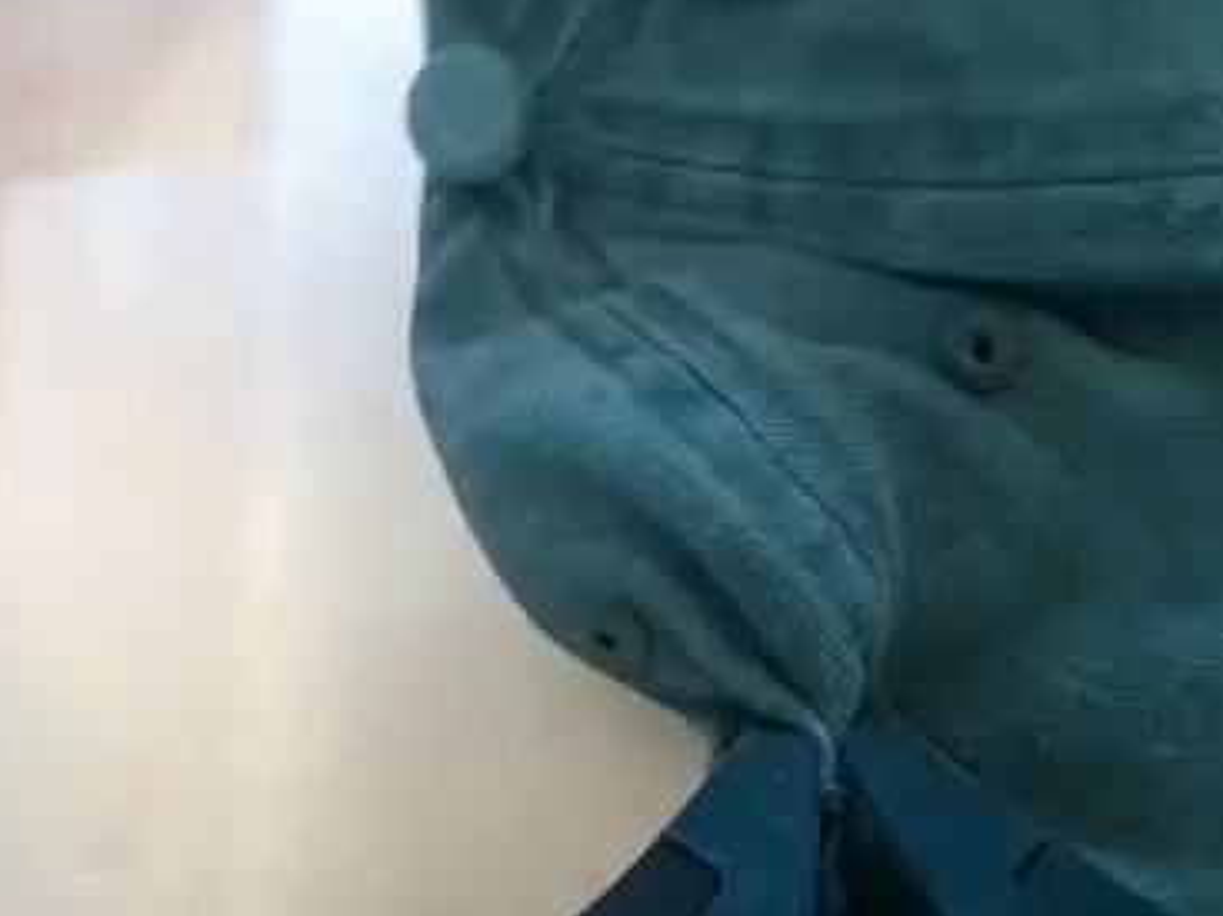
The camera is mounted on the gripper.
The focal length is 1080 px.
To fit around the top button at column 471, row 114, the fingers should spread 1.4 cm.
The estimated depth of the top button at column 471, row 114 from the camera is 12.6 cm.
